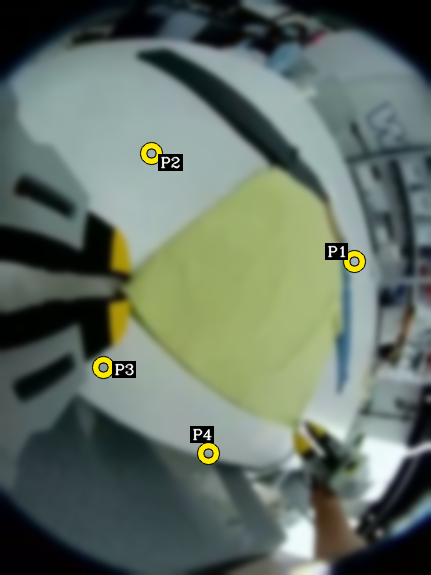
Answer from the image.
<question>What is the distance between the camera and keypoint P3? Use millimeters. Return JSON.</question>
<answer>{"answer_mm": 112}</answer>
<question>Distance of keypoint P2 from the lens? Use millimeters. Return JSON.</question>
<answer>{"answer_mm": 125}</answer>
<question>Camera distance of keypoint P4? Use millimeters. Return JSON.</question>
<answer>{"answer_mm": 165}</answer>
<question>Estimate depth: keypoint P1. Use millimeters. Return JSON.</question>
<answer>{"answer_mm": 474}</answer>
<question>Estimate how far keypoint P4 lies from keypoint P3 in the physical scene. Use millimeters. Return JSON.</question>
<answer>{"answer_mm": 163}</answer>
